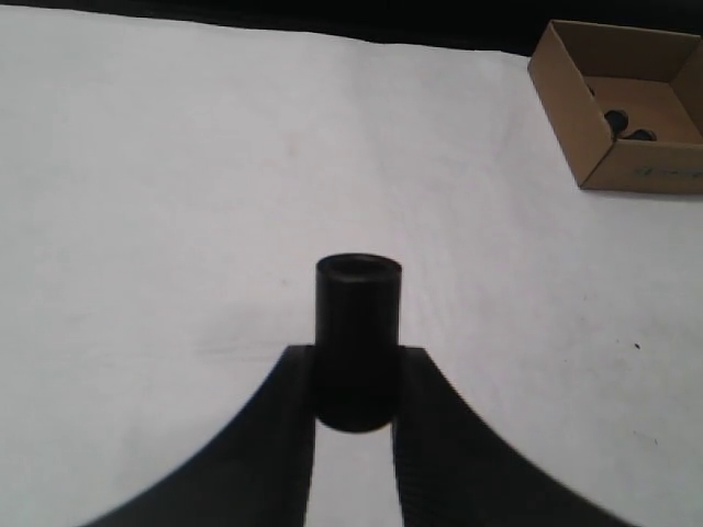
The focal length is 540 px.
<question>Need to know how much deeper point x=618, y=356 is than point x=0, y=339. (Unit: cm) Just the number.</question>
<answer>5.9</answer>
<question>What depth would a depth sensor at the camera report for point x=173, y=190 (cm)? Just the number.</question>
<answer>34.4</answer>
<question>How far are point x=676, y=334 and point x=571, y=483 from each other (cm)? Just the number.</question>
<answer>13.2</answer>
<question>Need depth of point x=678, y=414 from the camera. (Unit: cm) Just the number.</question>
<answer>31.5</answer>
<question>What's the depth to point x=258, y=485 (cm)? Just the number.</question>
<answer>6.7</answer>
